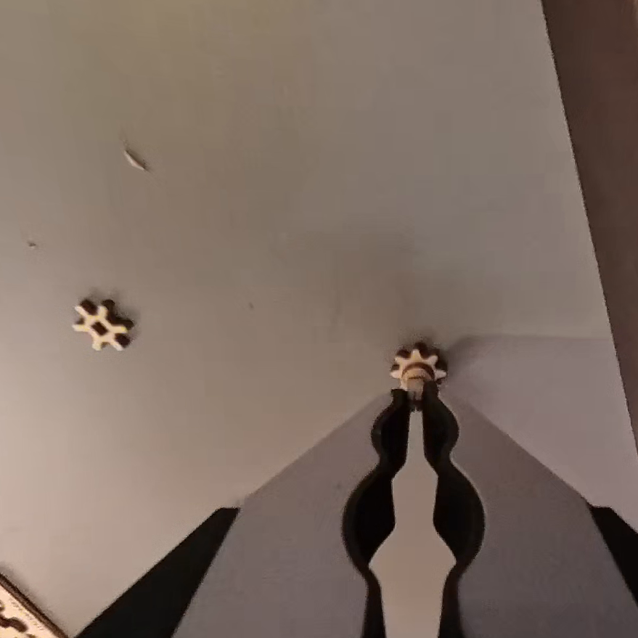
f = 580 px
depth of pixel x=569, y=4
128 mm from the camera.
I'd like the distance from the camera to pixel x=216, y=361.
About 175 mm from the camera.
Find how much deeper pixel x=157, y=317 is than pixel x=344, y=527 in this image.
It's 87 mm deeper.
Given pixel x=588, y=456 and pixel x=487, y=186, return the one farther from the camera.
My answer is pixel x=588, y=456.
pixel x=259, y=79 further than 70 mm from cam
True or false?
true
I need the actual distance from pixel x=569, y=4 to pixel x=344, y=527, not the on-screen one.
~112 mm
